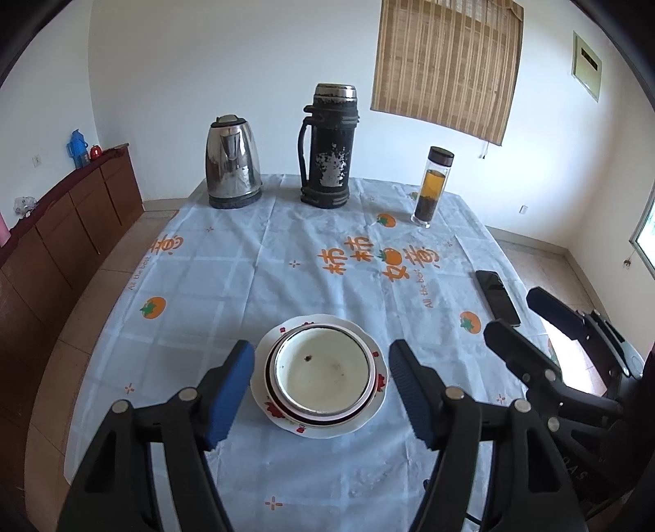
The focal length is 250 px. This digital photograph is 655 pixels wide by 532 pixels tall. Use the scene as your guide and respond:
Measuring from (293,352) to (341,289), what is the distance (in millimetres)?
189

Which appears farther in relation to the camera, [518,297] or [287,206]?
[287,206]

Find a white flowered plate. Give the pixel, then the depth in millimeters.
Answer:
(287,415), 230 millimeters

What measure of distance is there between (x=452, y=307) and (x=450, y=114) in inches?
71.34

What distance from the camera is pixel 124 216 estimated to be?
5.880 feet

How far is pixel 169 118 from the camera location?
1480 mm

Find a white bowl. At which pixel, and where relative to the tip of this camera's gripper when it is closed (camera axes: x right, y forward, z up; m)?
(324, 375), offset (0.005, 0.174, -0.088)

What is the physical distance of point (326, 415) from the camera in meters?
0.23

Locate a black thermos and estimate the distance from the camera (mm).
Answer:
(330, 147), 534 mm

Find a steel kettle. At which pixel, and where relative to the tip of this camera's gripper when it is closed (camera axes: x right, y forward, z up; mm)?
(233, 164), offset (-223, 438, 332)

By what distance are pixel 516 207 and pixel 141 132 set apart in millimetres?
3659

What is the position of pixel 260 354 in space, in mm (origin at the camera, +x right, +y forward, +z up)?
(-78, 313, -99)

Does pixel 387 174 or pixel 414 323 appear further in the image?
pixel 387 174

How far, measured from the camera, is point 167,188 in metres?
1.98

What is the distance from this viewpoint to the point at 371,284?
0.47 metres

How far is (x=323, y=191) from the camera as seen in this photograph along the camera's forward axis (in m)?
0.62

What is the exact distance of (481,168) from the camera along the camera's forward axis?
168.6 cm

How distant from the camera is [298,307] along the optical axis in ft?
1.39

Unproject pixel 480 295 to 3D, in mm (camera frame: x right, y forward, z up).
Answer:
(355, 471, -34)

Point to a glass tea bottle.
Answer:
(432,186)

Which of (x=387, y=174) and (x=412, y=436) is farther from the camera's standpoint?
(x=387, y=174)

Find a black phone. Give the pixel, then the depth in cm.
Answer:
(498, 297), 46.1 cm

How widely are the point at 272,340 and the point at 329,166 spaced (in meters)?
0.44
